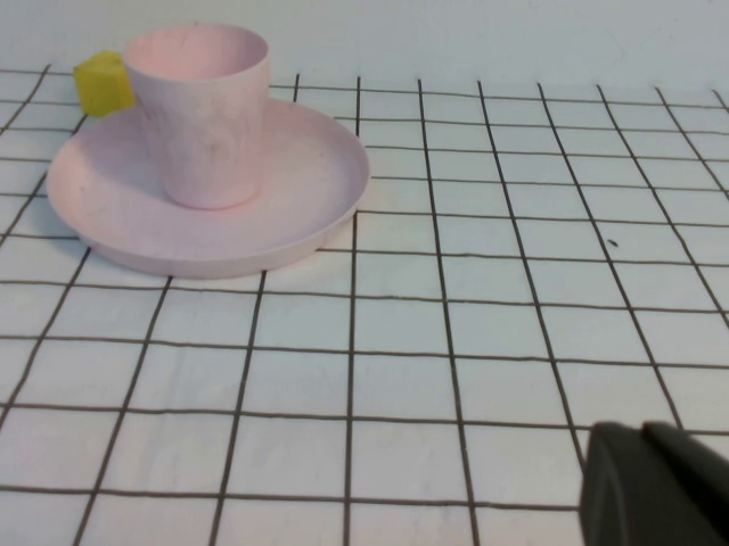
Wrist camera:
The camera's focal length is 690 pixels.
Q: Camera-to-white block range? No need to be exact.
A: Not visible
Q: Please determine whether the yellow cube is closer to the camera than the surface at (x=281, y=290). (Y/N)
A: N
Q: Give the pixel coordinates of the cup.
A: (x=206, y=114)
Q: Depth to the plate at pixel (x=313, y=188), please. No need to be exact.
A: 455 millimetres
Q: Guess how far the surface at (x=62, y=276) is from the lens. No need to be exact.
A: 392 millimetres
Q: Please tell me the depth of the surface at (x=529, y=82) as seen from the camera. No need to be exact.
A: 611 millimetres
